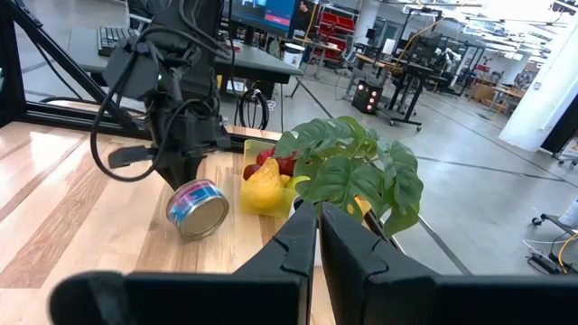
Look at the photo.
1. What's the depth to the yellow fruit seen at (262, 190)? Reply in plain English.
The distance between the camera and the yellow fruit seen at (262, 190) comes out to 0.521 meters.
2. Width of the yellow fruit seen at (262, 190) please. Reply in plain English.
To fit around the yellow fruit seen at (262, 190), the fingers should spread 0.075 meters.
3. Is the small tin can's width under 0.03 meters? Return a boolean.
false
